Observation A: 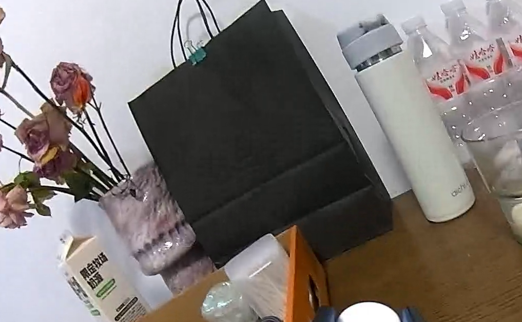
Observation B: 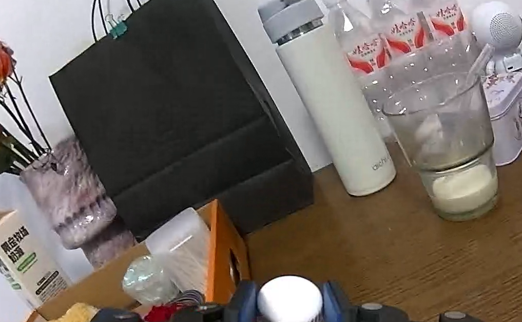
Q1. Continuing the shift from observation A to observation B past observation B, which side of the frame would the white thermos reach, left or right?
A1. left

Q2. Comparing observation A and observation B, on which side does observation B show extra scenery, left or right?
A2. right

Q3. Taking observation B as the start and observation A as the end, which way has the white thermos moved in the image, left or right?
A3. right

